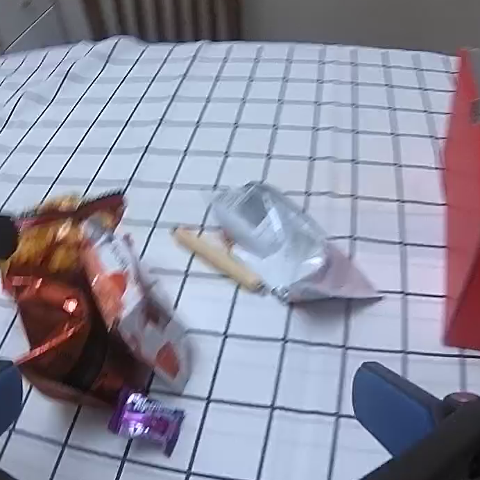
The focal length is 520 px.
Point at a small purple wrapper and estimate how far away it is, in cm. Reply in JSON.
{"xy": [140, 416], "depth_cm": 27.4}
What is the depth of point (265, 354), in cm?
31.5
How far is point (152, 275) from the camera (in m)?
0.375
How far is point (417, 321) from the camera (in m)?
0.313
